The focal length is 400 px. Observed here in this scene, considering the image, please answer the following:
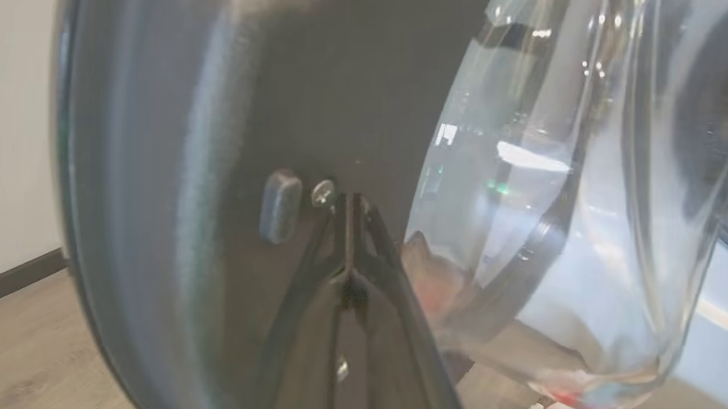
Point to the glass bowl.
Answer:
(577, 162)

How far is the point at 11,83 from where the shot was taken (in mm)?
609

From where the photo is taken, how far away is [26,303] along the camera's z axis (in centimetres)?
71.0

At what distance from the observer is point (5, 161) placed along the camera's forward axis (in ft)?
2.173

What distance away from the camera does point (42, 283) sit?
0.746 metres

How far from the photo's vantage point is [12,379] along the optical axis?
60.1cm

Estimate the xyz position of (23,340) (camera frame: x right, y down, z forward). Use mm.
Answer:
(-550, 220, 656)

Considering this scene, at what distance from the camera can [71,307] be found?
71.9 cm

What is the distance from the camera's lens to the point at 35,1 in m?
0.572

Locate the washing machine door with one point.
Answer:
[168, 122]

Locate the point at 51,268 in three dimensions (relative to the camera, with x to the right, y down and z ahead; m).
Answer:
(-0.601, 0.125, 0.777)

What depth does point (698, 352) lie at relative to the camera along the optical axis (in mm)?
479
